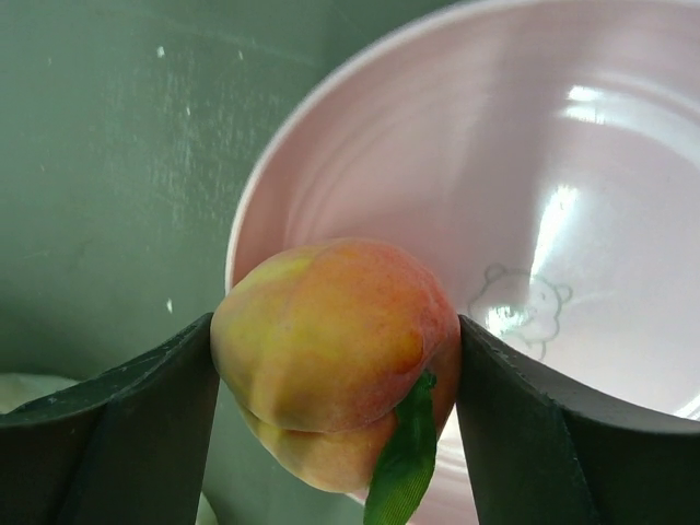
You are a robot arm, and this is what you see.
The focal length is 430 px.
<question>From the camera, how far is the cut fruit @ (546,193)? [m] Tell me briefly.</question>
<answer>I don't see the cut fruit anywhere in the frame.</answer>
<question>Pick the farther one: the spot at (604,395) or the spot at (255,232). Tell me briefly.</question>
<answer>The spot at (255,232) sits farther back.</answer>
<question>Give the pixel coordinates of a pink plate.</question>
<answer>(525,219)</answer>
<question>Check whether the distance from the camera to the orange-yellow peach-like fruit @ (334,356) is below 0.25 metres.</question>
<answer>Yes.</answer>
